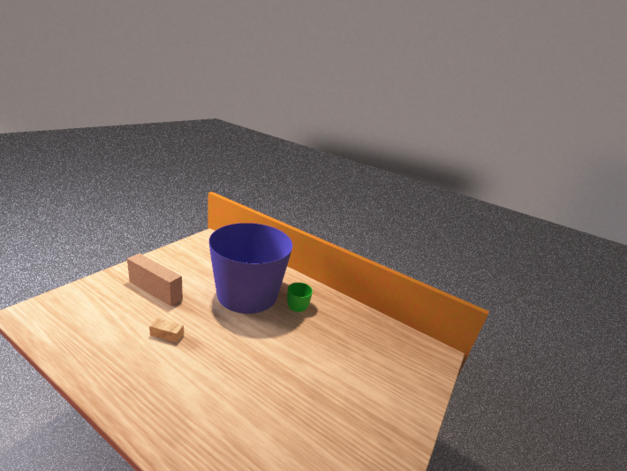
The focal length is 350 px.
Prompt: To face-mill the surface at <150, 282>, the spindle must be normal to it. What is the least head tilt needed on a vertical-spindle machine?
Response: 90 degrees.

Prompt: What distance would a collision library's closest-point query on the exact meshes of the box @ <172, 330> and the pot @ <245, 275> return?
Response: 15.3 centimeters.

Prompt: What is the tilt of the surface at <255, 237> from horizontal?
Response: 83 degrees.

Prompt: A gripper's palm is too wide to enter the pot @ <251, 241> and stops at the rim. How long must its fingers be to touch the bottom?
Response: 20.2 centimeters.

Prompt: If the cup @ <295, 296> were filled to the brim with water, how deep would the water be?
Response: 6.5 centimeters.

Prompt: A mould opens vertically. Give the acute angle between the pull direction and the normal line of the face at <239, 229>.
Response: 84 degrees.

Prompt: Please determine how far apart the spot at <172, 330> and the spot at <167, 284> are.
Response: 15.8 centimeters.

